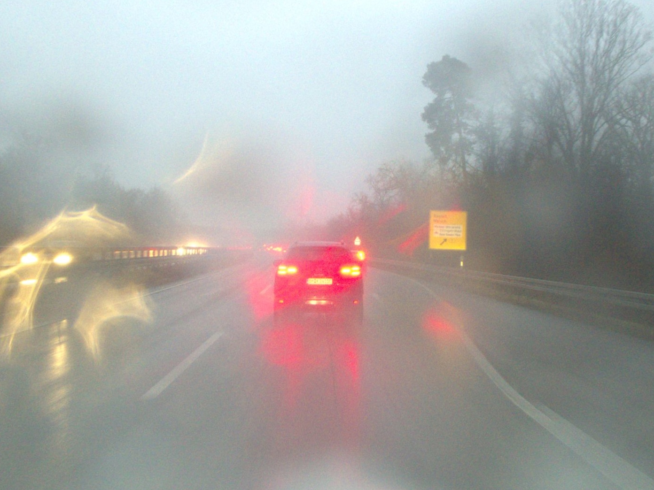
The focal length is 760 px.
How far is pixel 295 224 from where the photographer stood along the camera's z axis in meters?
14.0

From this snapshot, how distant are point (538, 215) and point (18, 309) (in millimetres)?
33624

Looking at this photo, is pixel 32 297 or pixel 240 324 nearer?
pixel 240 324

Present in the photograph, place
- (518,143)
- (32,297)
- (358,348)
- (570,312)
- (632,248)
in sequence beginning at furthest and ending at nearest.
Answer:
(518,143) → (632,248) → (570,312) → (32,297) → (358,348)

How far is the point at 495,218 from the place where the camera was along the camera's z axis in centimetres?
4464

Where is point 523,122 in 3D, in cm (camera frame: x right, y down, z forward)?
(1145, -681, 4394)

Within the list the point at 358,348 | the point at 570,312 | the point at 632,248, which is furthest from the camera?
the point at 632,248

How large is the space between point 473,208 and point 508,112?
567 cm

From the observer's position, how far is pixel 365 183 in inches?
1789

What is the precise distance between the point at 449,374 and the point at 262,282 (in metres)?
32.4

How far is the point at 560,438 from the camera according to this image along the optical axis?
6643 millimetres

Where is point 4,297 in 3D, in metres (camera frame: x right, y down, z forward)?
(-6.63, 1.03, 15.78)

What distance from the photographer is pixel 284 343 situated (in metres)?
14.1

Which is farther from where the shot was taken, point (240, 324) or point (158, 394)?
point (240, 324)

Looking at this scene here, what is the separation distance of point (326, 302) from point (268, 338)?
126cm

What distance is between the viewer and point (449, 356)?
147 feet

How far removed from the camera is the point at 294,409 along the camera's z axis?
23.3 feet

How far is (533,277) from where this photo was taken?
44240 mm

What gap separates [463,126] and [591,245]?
15.9 metres

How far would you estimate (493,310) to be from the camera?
44.5 m

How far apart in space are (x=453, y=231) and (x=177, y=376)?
3721 centimetres

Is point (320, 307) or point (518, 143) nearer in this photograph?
point (320, 307)

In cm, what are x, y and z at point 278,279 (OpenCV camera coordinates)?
(-90, 60, 1415)
